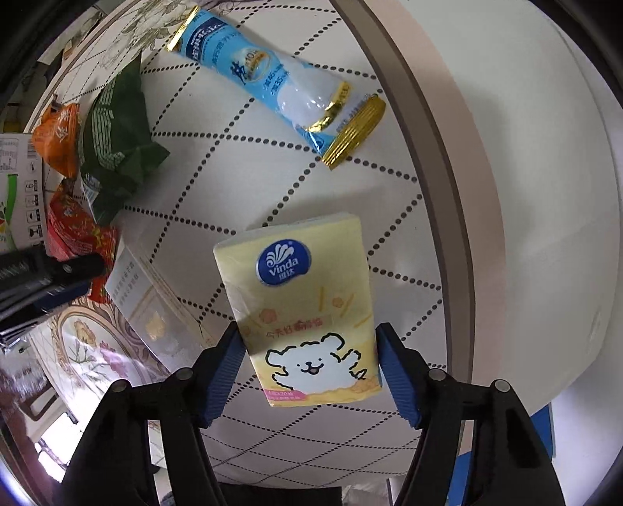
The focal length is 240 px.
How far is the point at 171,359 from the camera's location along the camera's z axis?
0.180 meters

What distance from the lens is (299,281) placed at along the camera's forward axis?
0.086 meters

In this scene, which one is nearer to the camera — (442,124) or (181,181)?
(442,124)

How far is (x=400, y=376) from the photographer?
75 millimetres

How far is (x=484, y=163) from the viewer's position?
0.381ft

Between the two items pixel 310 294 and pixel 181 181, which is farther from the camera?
pixel 181 181

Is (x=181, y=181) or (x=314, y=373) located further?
(x=181, y=181)

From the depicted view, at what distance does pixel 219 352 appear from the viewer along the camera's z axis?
0.269 feet

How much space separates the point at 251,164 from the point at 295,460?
0.289m

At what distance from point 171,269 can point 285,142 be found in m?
0.121

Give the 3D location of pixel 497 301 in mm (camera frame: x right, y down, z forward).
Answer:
(139, 28, 137)

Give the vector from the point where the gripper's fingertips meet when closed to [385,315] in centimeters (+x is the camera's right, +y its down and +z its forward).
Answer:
(4.8, -0.3, 1.9)

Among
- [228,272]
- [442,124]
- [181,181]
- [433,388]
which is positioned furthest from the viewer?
[181,181]

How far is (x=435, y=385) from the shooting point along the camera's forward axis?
63mm

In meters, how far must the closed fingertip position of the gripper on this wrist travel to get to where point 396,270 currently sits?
0.062

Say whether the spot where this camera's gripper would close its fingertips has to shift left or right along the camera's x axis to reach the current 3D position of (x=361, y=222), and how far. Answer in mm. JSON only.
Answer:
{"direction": "right", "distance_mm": 29}

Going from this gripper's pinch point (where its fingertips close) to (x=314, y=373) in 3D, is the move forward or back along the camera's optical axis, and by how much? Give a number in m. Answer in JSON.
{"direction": "back", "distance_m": 0.034}

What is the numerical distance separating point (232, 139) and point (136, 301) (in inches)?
6.20

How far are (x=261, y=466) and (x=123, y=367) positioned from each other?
207 millimetres

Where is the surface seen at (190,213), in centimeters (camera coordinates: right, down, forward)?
(-8.1, -3.4, 14.6)

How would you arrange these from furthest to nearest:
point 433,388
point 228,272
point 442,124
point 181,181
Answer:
point 181,181
point 442,124
point 228,272
point 433,388

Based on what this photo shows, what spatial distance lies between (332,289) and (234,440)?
237 mm

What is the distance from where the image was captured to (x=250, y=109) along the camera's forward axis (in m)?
0.126

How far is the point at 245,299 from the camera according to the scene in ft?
0.291

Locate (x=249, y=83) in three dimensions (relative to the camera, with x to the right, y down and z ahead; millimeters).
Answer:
(-37, -110, 113)

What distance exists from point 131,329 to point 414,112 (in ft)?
0.962

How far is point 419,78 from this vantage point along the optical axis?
0.108 m
